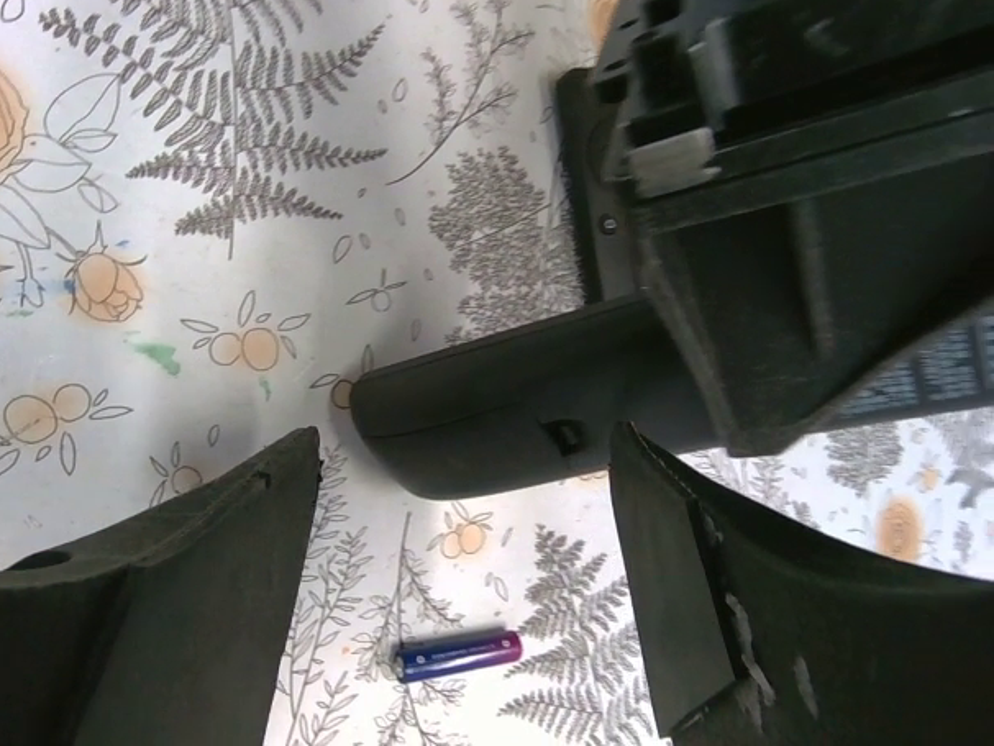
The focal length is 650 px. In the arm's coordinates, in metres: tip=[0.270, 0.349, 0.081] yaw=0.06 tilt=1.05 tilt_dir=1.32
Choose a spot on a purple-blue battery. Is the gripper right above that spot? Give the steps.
Purple-blue battery: at (433, 659)
Going straight down, the gripper lands at: (426, 440)
Error right in the picture ≈ 0.019 m
Error up in the picture ≈ -0.070 m
Picture right, in the arm's axes = (cos(yaw), sin(yaw)) = (cos(0.06), sin(0.06)) = (0.998, 0.060)
Picture up, in the arm's axes = (-sin(yaw), cos(yaw)) = (-0.060, 0.998)
Move = error right · picture right + error up · picture up = 0.019 · (0.998, 0.060) + (-0.070) · (-0.060, 0.998) = (0.023, -0.069) m
New position = tip + move = (0.270, 0.349) + (0.023, -0.069) = (0.293, 0.280) m
Length of the move = √(0.023² + (-0.069)²) = 0.073 m
Lined up (within 0.02 m)? 0.073 ≥ 0.02, so no
